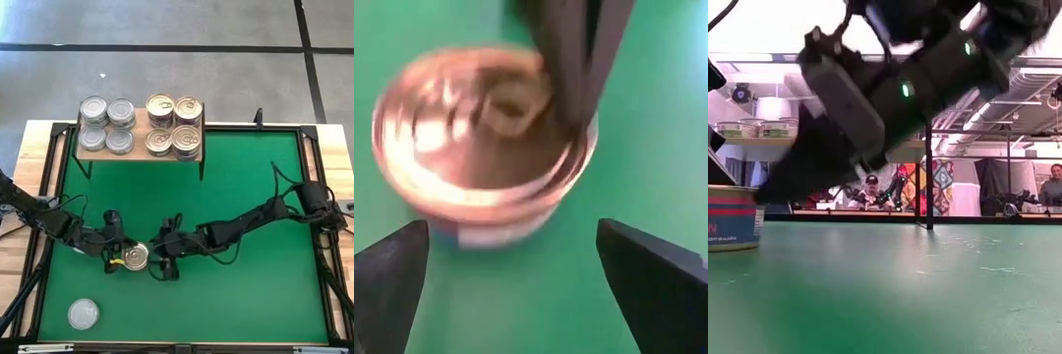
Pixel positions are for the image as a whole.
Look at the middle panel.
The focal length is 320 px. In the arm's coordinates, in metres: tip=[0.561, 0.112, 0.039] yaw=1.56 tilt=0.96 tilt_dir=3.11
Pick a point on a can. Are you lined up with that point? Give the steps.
Can: pixel (481, 148)
Spot straight below the gripper: (518, 231)
Gap right in the image ≈ -0.012 m
Gap up in the image ≈ 0.030 m
Image right, in the arm's axes = (cos(yaw), sin(yaw)) = (cos(1.56), sin(1.56)) = (0.011, 1.000)
Image up, in the arm's axes = (-sin(yaw), cos(yaw)) = (-1.000, 0.011)
Move = gap right × image right + gap up × image up = -0.012 × (0.011, 1.000) + 0.030 × (-1.000, 0.011) = (-0.030, -0.012) m
Goal = tip + move = (0.561, 0.112) + (-0.030, -0.012) = (0.531, 0.100) m
Length of the move = √((-0.030)² + (-0.012)²) = 0.032 m
Lined up (within 0.02 m)? 0.032 ≥ 0.02, so no
